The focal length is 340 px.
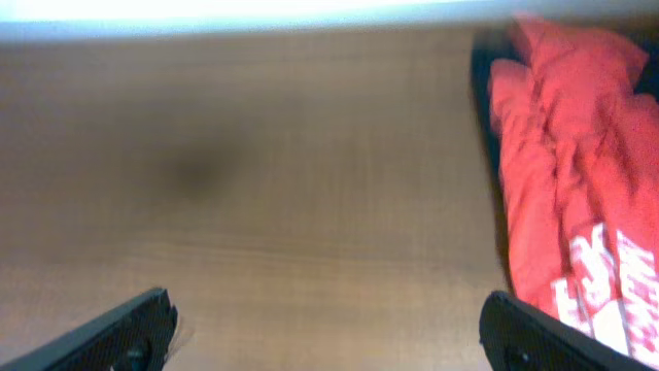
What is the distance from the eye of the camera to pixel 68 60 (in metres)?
0.58

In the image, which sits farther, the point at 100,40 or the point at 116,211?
the point at 100,40

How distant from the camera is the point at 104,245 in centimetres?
43.6

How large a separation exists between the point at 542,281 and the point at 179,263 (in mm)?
418

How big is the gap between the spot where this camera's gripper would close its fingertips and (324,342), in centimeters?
30.7

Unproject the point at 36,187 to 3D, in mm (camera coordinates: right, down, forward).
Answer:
(-421, 4, 480)

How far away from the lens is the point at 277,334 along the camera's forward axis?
376 millimetres

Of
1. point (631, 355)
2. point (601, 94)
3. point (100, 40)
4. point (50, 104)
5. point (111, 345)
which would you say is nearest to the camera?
point (111, 345)

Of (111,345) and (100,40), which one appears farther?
(100,40)

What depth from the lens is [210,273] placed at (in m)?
0.41

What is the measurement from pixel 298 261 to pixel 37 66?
583 millimetres

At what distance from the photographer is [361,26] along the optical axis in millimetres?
550

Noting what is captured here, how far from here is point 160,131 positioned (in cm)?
50.1

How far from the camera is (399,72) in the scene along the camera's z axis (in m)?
0.51

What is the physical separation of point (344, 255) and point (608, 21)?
0.55 m

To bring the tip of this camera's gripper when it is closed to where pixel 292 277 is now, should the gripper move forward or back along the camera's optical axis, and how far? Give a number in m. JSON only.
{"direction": "forward", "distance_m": 0.304}

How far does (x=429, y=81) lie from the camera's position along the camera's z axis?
0.50 m

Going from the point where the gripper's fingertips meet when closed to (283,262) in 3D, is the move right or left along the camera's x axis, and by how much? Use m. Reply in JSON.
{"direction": "left", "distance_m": 0.052}

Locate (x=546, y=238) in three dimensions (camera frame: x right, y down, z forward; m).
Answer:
(0.243, 0.060, 0.366)

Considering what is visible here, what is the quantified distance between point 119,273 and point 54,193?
17.3 centimetres

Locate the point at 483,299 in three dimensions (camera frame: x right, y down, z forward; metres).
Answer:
(0.176, 0.129, 0.372)

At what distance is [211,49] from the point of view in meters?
0.56

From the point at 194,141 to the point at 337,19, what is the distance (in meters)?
0.31

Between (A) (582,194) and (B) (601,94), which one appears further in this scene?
(B) (601,94)

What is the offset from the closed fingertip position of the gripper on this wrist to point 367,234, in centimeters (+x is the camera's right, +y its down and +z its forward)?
(5.0, 2.7, 31.7)

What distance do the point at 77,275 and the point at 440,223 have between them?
462 millimetres

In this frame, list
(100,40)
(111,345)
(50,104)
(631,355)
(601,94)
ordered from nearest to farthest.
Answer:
(111,345) < (631,355) < (601,94) < (50,104) < (100,40)
